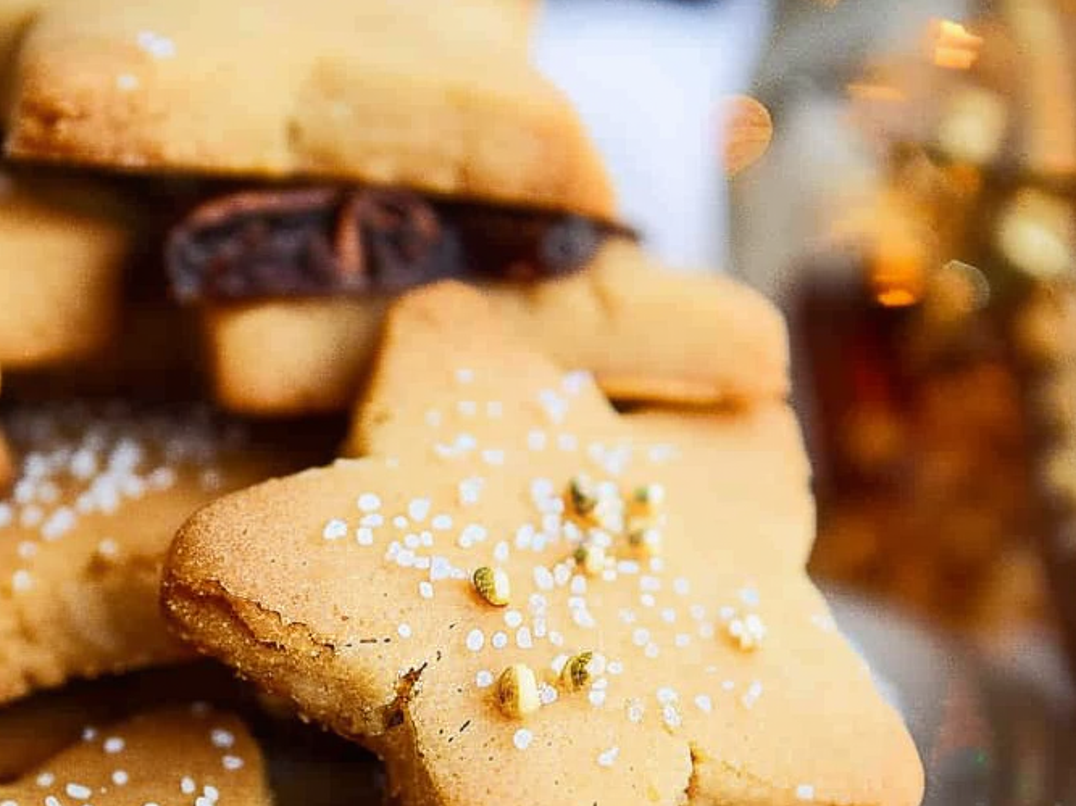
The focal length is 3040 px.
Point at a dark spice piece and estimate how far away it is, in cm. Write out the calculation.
Pixel: (363, 242)
Edge pixels: (165, 245), (628, 232)
Size in pixels = sqrt((628 - 165)**2 + (245 - 232)**2) = 463 px
Real size ~ 4.5 cm
Depth = focal length * real size / size in pixels = 3040 * 4.5 / 463 = 29.5 cm
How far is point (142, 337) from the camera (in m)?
0.30
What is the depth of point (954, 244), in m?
0.35
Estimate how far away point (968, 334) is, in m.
0.35
